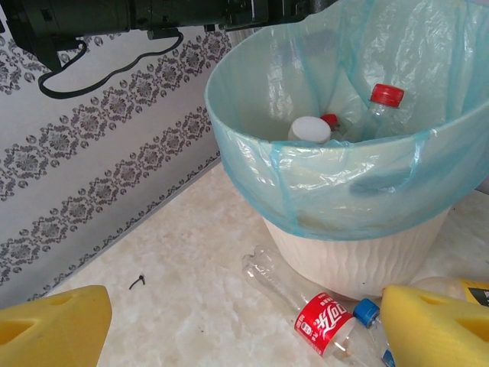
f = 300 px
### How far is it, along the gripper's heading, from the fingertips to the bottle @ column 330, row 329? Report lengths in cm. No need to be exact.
Close to 17cm.

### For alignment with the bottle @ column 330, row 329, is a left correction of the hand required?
no

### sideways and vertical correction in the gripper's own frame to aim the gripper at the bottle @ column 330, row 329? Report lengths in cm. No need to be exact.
Move 10cm right and 22cm down.

